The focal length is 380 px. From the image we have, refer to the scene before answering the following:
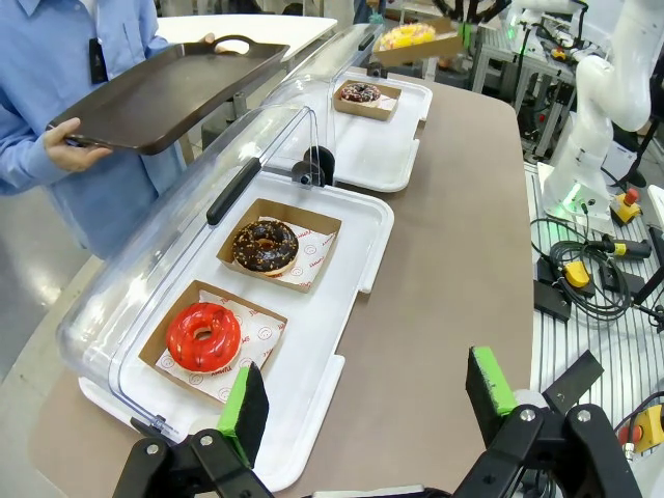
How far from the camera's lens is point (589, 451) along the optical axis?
6.9 centimetres

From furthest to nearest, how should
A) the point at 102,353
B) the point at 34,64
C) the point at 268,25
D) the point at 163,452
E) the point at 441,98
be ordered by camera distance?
the point at 268,25 → the point at 441,98 → the point at 34,64 → the point at 102,353 → the point at 163,452

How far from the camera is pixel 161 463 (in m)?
0.082

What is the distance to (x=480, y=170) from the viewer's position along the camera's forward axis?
27.94 inches

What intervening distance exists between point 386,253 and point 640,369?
24.73 inches

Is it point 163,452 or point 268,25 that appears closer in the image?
point 163,452

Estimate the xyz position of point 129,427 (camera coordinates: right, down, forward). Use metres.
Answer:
(-0.242, 0.209, 0.373)

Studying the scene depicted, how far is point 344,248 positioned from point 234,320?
7.87 inches

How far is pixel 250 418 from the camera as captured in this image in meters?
0.115

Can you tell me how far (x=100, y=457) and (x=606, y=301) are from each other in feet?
3.173

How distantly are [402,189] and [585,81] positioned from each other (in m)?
0.563

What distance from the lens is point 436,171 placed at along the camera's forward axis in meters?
0.698

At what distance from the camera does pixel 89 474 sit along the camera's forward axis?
1.067 feet

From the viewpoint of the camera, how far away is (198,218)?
0.327 m

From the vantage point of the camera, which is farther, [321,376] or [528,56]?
[528,56]

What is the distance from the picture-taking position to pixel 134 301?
0.282 m

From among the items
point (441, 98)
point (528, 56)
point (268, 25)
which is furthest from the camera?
point (528, 56)

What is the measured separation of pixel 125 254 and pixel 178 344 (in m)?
0.137

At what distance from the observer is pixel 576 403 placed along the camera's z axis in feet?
1.743

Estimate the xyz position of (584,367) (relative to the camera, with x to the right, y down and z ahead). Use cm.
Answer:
(47.7, 21.4, 57.2)

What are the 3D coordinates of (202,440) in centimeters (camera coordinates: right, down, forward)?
(-3.6, 5.2, 9.2)

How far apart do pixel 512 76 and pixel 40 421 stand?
10.484 feet

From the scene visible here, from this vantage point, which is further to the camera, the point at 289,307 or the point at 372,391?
the point at 289,307
